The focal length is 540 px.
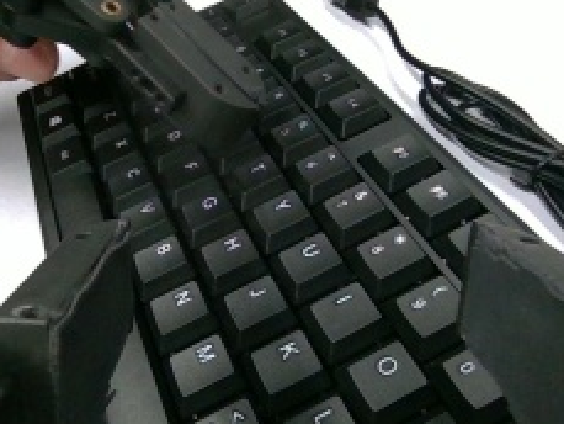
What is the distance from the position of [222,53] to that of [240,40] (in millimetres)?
77

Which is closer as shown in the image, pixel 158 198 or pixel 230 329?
pixel 230 329

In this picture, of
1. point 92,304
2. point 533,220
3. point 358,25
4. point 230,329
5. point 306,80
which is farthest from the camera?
point 358,25

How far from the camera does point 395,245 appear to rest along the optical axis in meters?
0.146

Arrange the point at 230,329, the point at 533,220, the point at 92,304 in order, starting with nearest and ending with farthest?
the point at 92,304 → the point at 230,329 → the point at 533,220

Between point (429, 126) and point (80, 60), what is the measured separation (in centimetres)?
18.0

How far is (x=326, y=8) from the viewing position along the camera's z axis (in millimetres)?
268

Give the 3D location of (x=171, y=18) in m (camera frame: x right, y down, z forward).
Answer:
(-0.032, -0.055, 0.150)

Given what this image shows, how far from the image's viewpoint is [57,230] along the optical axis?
18.1 cm

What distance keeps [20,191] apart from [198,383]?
132mm

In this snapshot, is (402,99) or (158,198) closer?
(158,198)

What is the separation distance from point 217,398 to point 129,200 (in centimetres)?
7.7

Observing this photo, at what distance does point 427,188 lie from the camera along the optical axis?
0.156 metres

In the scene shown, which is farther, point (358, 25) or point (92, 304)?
point (358, 25)

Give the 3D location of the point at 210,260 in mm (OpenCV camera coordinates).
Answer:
(-21, 14, 154)

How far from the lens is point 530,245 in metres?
0.087

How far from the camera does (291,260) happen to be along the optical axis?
0.149 metres

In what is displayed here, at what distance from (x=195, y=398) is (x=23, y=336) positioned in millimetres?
76

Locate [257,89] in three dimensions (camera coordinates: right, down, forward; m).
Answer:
(-0.007, -0.035, 0.153)

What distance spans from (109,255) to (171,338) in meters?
0.067

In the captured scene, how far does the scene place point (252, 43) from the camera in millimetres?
228

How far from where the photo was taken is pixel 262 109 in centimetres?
19.3

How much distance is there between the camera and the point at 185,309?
14.6 centimetres
